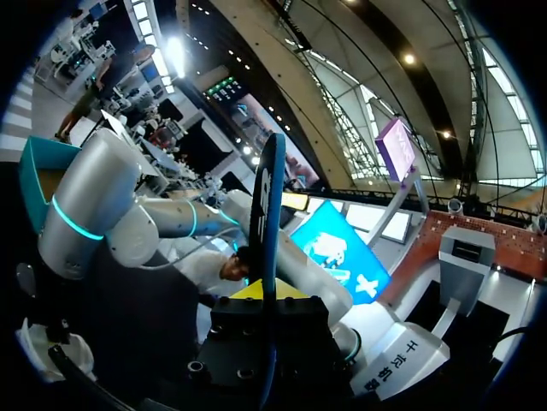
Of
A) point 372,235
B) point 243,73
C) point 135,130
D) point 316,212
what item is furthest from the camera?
point 243,73

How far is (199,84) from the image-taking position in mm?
5351

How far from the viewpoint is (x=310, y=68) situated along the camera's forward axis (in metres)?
4.594

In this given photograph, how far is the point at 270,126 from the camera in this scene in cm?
637.8

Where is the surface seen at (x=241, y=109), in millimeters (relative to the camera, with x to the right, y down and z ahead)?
(-1158, -3805, 6044)

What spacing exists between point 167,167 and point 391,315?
349.5 centimetres

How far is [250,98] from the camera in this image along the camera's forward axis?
19.778ft

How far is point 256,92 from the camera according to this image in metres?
5.919

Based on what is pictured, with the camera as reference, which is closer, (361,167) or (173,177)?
(173,177)

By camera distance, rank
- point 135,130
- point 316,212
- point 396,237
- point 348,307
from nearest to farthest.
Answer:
point 348,307 < point 316,212 < point 396,237 < point 135,130

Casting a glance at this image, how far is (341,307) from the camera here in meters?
0.295

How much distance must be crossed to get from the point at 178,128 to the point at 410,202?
6.804m

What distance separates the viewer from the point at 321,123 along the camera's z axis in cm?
557.7

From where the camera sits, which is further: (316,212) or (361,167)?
(361,167)

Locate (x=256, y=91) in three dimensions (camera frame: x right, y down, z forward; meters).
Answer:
(-0.582, -4.538, 5.859)

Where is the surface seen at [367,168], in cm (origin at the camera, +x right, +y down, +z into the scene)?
(309.3, -134.8, 520.8)

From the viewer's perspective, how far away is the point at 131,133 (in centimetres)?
300.4

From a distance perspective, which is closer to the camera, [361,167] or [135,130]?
[135,130]

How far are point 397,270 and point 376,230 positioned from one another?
75.9 cm

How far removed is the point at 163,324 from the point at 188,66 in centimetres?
778.8

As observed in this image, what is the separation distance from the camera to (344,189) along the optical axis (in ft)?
19.977

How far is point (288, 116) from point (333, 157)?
222.9 centimetres

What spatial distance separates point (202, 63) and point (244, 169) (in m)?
4.747
